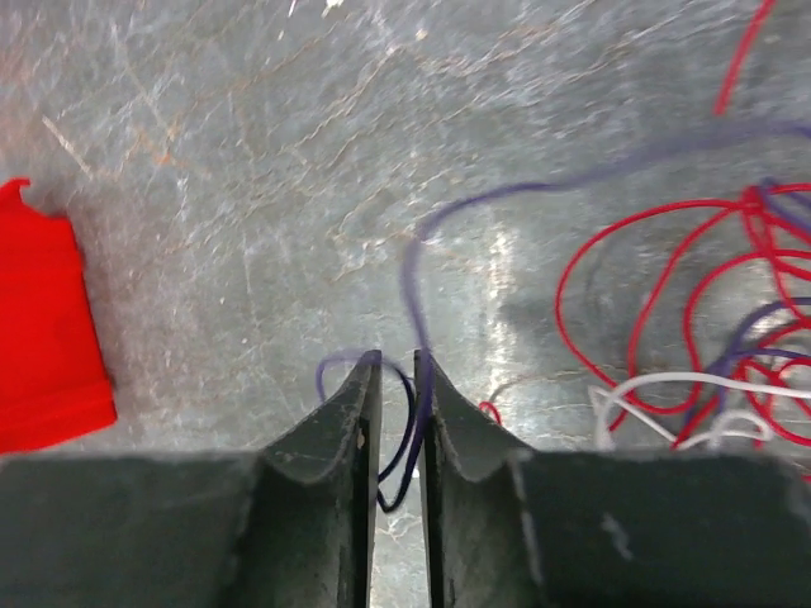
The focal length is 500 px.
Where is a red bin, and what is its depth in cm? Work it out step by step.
Location: (55, 383)
Endpoints: (58, 218), (58, 442)
Apparent size = 442 − 218 = 224 px
True size ≈ 14.7 cm
Depth = focal length × true size ÷ apparent size = 500 × 14.7 ÷ 224 = 32.8 cm
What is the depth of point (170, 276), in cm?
28.8
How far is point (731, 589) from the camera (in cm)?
2.9
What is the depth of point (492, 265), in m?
0.185
